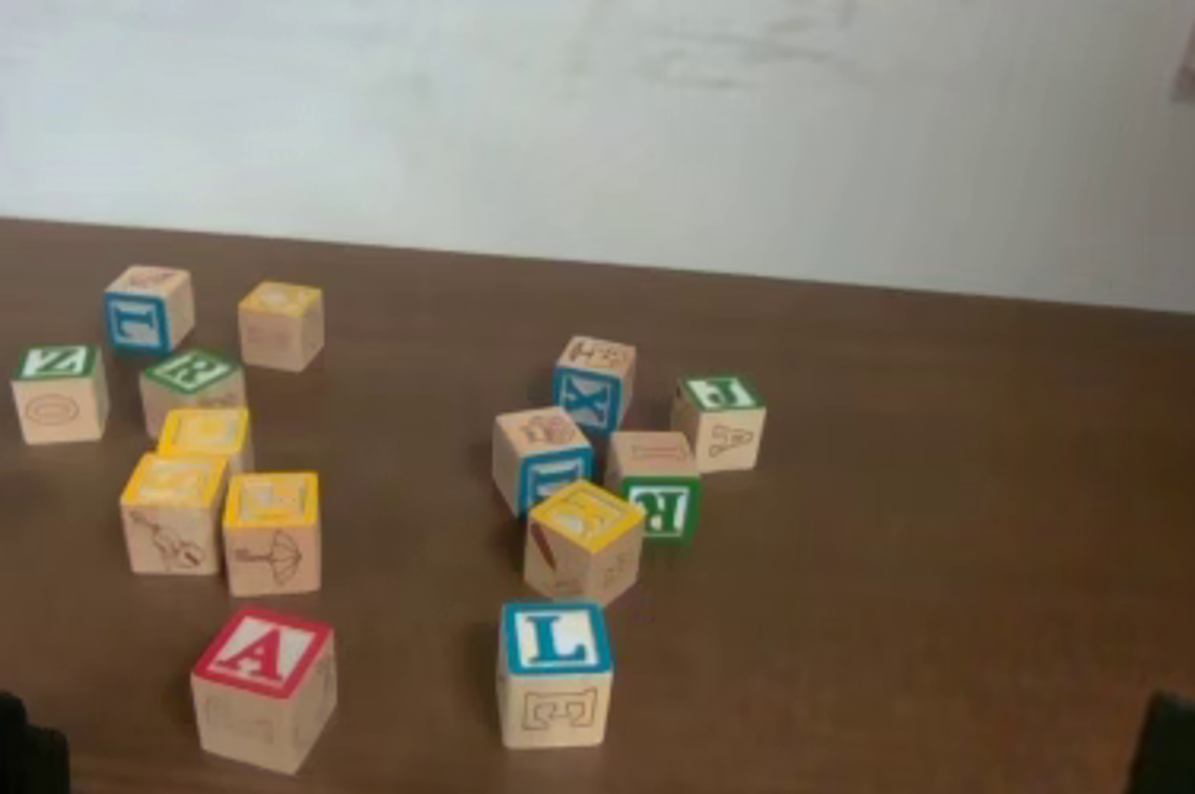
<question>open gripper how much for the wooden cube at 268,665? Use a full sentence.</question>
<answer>To grasp the wooden cube at 268,665, the gripper must open about 4 centimeters.</answer>
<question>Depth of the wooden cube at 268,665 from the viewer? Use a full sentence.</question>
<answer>Looking through the camera, the wooden cube at 268,665 is about 29 centimeters away.</answer>
